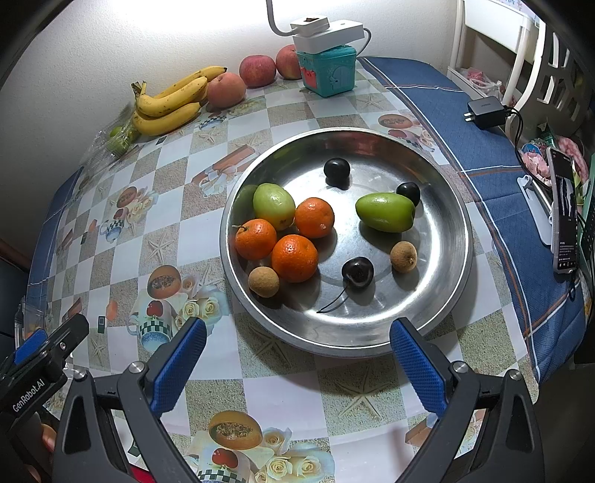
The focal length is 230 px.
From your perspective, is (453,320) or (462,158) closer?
(453,320)

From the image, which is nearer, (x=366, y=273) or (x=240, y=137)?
(x=366, y=273)

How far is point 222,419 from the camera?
0.163 meters

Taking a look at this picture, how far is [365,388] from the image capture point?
16.0 centimetres

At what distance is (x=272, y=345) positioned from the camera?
18.9 centimetres

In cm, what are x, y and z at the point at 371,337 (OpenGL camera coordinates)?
(5.8, -6.4, -16.2)

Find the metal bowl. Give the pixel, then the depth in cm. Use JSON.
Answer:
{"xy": [451, 268], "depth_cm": 16.9}

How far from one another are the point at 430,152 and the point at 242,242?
0.259 meters

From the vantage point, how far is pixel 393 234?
0.684 feet

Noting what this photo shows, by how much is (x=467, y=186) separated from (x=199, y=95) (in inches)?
18.60

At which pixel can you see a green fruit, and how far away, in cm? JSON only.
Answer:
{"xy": [273, 205], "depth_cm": 20.3}

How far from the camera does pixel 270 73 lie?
0.335 meters

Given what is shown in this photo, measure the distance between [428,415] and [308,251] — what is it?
0.597 ft

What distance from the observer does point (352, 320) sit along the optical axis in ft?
0.610

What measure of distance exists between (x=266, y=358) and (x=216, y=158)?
0.267 meters

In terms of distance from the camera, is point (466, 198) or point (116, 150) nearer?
point (466, 198)

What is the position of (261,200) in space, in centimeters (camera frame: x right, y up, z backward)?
(-3.3, 5.2, -20.9)

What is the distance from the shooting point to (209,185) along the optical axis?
0.271 meters

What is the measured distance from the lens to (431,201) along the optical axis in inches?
8.10
